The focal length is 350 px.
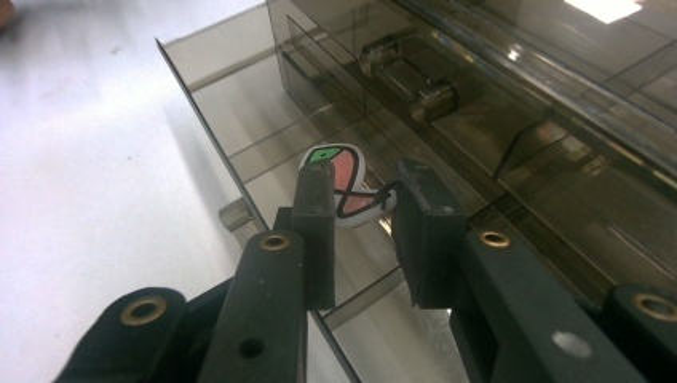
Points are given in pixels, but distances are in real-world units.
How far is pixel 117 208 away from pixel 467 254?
18.3 cm

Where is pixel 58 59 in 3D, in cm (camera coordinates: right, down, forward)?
(-21.3, -10.0, 26.2)

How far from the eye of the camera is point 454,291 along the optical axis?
0.255ft

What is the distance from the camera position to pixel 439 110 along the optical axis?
99 mm

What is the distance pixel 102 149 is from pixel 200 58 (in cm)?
8.1

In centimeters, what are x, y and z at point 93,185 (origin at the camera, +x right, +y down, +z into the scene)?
(-13.7, -0.3, 19.3)

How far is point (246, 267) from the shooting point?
64 mm

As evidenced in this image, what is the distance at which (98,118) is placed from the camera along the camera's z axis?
0.223m

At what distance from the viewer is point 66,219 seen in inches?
7.13

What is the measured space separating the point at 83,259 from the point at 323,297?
15.1cm

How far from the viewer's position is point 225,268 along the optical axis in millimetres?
162

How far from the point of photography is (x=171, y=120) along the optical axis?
0.723 ft

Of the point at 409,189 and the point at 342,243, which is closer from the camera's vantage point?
the point at 409,189

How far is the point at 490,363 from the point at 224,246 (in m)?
0.135

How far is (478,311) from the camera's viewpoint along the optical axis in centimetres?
6.9

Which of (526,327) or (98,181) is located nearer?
(526,327)

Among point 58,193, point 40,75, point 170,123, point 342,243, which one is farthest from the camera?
point 40,75
